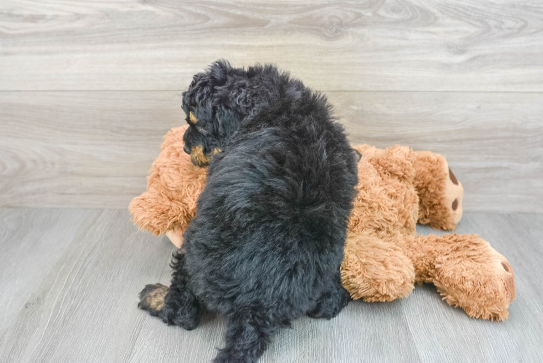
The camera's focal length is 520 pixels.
[request] Estimate the actual length of the tan teddy bear plush toy. I need it in cm. Spell it out.
[reply] forty-three centimetres
[request] depth of the tan teddy bear plush toy
I need it in cm. Spell it out.
[reply] sixty-three centimetres
